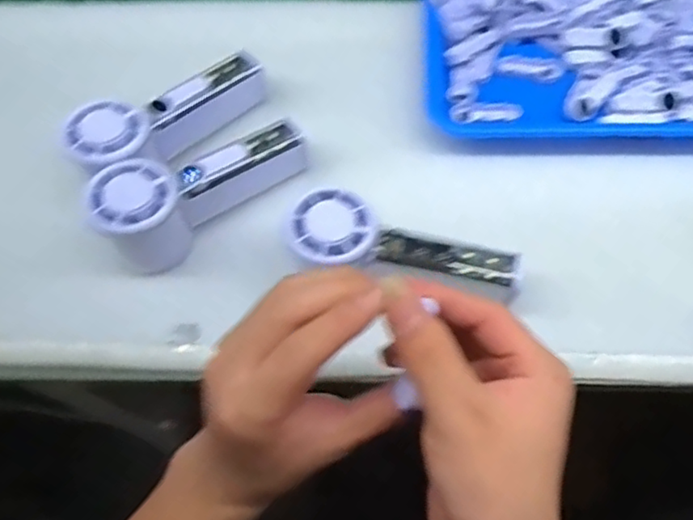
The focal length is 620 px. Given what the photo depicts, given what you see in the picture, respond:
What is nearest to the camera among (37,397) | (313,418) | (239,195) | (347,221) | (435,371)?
(435,371)

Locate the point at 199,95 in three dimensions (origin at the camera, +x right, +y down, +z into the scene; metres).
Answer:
(-0.108, -0.123, 0.471)

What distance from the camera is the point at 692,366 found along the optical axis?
1.265 ft

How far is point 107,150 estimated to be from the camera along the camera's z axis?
0.43 m

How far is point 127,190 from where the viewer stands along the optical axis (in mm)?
418

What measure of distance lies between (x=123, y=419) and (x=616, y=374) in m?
0.41

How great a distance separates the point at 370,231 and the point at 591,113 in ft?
0.72

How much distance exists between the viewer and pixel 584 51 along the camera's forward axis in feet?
1.62

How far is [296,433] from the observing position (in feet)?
0.97

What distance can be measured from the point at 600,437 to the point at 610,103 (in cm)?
48.9

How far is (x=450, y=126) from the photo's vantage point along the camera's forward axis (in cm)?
48.7

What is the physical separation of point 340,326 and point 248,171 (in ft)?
0.70

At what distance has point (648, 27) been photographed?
49.8 centimetres

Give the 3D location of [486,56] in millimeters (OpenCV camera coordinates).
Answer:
(117, -170, 504)

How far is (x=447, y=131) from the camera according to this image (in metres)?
0.49

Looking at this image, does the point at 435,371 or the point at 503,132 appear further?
the point at 503,132

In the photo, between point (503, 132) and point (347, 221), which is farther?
point (503, 132)

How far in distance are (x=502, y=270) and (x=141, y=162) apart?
9.82 inches

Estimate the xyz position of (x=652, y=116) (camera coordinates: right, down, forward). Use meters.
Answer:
(0.238, -0.113, 0.458)

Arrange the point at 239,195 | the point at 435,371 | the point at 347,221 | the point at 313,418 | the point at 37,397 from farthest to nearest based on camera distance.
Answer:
the point at 37,397, the point at 239,195, the point at 347,221, the point at 313,418, the point at 435,371

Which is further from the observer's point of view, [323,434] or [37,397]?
[37,397]

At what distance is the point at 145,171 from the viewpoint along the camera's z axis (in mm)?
427
